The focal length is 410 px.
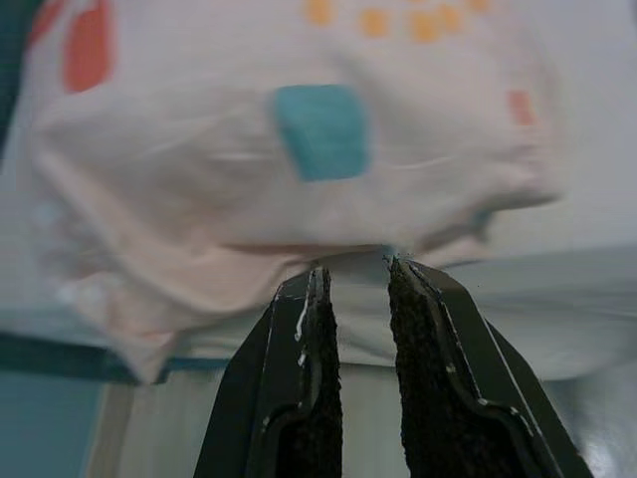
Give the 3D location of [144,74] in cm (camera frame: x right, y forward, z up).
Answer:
(-9.9, 22.8, 9.4)

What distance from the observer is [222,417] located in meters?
0.063

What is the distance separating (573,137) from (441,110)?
0.509 feet

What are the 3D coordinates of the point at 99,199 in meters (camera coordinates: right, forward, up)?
(-0.144, 0.265, 0.027)

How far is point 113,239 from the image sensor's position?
0.279m

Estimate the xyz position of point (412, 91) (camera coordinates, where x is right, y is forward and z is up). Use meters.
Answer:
(0.045, 0.199, 0.074)

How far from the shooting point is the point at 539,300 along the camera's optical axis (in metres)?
0.307

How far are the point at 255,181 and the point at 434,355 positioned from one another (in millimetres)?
187

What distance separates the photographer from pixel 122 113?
0.765 ft

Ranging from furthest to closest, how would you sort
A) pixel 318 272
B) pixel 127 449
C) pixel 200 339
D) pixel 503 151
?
pixel 127 449 → pixel 200 339 → pixel 503 151 → pixel 318 272

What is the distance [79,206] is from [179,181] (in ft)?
0.247

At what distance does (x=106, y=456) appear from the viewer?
2.510ft

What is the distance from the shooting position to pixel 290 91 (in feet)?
0.687

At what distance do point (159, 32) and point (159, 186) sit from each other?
0.291ft

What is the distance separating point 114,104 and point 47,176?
0.076m

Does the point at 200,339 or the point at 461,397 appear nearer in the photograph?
the point at 461,397

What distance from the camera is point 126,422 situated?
0.806m

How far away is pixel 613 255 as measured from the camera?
0.266m

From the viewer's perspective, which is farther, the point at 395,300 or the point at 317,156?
the point at 317,156

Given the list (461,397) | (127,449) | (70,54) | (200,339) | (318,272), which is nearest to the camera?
(461,397)

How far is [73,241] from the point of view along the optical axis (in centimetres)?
29.5

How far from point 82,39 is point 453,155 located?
234mm
